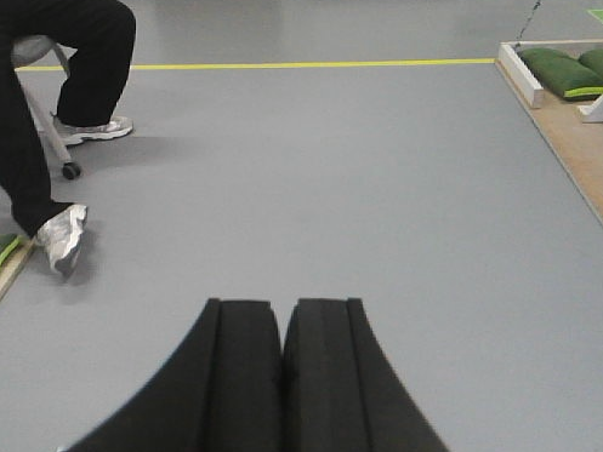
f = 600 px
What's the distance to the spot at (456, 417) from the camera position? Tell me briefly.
It's 1.15m away.
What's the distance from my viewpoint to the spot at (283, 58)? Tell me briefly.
Somewhere near 2.78m.
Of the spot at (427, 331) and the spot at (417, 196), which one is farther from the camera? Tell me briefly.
That would be the spot at (417, 196).
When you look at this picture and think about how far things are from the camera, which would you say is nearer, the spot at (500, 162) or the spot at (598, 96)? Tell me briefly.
That would be the spot at (500, 162).
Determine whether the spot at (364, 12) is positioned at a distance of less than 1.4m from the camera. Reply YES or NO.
NO
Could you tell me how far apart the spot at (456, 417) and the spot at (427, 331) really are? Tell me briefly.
0.22m
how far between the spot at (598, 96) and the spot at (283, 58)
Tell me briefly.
It comes to 1.34m.
